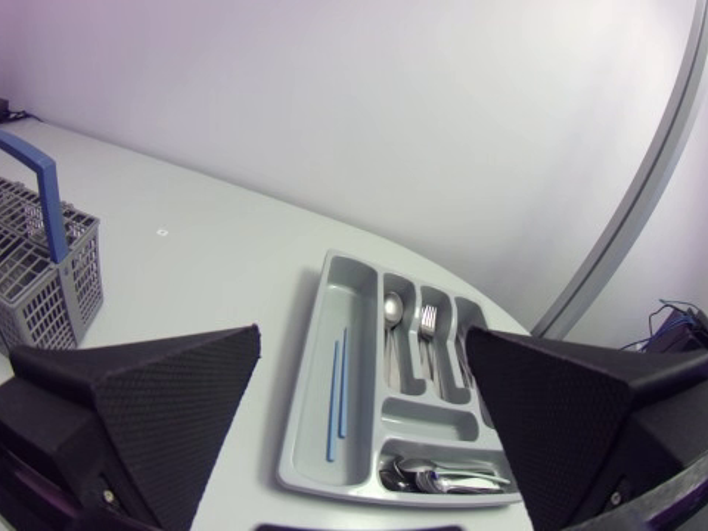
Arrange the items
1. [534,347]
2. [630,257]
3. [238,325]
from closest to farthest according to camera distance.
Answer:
[534,347] → [238,325] → [630,257]

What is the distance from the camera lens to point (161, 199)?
55.6 centimetres

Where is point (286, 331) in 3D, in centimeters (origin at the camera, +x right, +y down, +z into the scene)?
(-8.8, 8.6, 42.9)

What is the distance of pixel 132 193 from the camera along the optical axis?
53.3 cm

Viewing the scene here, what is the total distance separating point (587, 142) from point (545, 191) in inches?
6.86

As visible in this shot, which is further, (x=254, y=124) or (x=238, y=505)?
(x=254, y=124)

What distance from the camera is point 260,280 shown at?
0.491 meters

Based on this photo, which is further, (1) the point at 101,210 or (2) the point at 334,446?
(1) the point at 101,210

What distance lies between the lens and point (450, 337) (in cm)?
49.5

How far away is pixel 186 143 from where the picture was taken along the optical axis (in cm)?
67.6

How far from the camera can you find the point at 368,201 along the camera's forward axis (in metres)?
0.750

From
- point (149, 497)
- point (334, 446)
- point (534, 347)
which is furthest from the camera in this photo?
point (334, 446)

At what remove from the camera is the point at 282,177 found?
2.373ft

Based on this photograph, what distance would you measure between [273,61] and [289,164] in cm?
23.2

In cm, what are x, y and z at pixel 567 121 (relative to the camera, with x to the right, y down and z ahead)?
(49.4, -33.0, 61.2)

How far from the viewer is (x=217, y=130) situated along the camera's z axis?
661 mm

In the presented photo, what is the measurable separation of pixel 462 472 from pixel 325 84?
69.5cm

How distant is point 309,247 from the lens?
2.040 feet

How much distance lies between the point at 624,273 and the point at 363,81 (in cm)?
94.3

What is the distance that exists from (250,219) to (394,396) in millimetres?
434

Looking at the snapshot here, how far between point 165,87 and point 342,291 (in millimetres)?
608

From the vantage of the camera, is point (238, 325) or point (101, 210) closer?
point (238, 325)

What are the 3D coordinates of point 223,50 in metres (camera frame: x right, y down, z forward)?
(-0.280, -0.446, 0.562)
